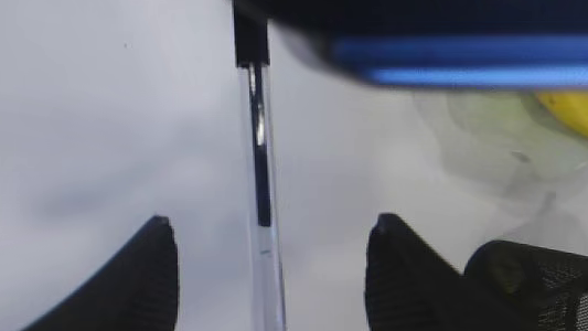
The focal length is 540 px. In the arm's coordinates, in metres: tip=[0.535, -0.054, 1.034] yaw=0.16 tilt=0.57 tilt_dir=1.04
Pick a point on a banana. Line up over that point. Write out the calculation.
Banana: at (580, 110)
Where the gripper would land: (119, 156)
Error right in the picture ≈ 0.350 m
Error up in the picture ≈ 0.029 m
Picture right, in the arm's axes = (cos(yaw), sin(yaw)) = (cos(0.16), sin(0.16)) = (0.987, 0.159)
Picture up, in the arm's axes = (-sin(yaw), cos(yaw)) = (-0.159, 0.987)
Move = error right × picture right + error up × picture up = 0.350 × (0.987, 0.159) + 0.029 × (-0.159, 0.987) = (0.341, 0.084) m
New position = tip + move = (0.535, -0.054) + (0.341, 0.084) = (0.876, 0.030) m
Length of the move = √(0.341² + 0.084²) = 0.351 m
Lined up already (within 0.02 m)? 0.351 ≥ 0.02, so no
